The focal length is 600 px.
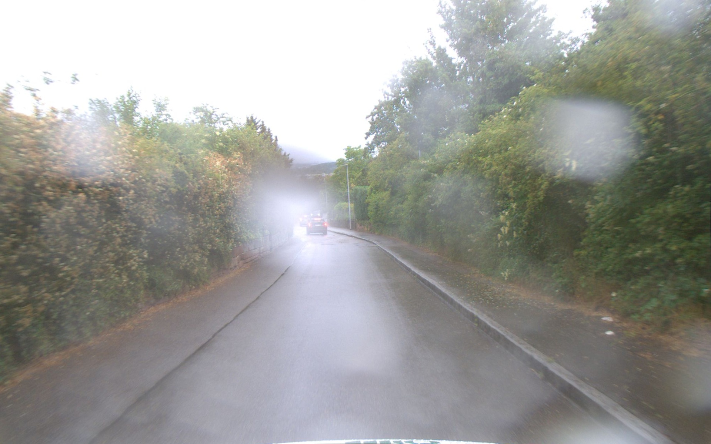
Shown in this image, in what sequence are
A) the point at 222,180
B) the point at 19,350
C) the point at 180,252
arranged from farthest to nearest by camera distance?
the point at 222,180 > the point at 180,252 > the point at 19,350

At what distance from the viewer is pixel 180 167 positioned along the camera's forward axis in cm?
988

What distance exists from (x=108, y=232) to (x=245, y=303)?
434cm

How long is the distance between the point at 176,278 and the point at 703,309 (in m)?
8.72

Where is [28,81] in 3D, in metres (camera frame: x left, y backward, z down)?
(2.45, -4.40, -0.96)

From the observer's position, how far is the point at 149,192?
8.74 meters

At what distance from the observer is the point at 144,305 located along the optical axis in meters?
9.40

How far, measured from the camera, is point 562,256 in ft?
30.1

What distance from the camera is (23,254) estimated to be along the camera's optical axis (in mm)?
5762

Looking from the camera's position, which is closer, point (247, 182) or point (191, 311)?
point (191, 311)

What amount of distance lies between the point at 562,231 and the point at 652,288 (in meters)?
3.14

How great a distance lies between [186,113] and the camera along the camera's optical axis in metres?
18.4

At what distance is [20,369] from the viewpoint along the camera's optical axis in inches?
236

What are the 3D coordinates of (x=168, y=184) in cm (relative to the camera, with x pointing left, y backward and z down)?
(303, -937, -51)

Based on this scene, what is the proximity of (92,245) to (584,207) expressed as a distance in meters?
6.72

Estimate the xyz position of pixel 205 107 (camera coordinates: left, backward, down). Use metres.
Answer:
(4.11, -15.82, -2.80)

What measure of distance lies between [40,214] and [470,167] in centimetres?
711

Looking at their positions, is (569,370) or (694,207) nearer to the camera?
(569,370)

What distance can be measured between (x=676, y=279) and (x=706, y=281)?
541 millimetres

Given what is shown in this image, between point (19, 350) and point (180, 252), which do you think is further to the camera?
point (180, 252)

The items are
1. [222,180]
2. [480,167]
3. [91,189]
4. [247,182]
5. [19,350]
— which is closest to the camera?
[19,350]

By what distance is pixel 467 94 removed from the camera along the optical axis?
22.0 metres

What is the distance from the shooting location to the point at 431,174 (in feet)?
66.8
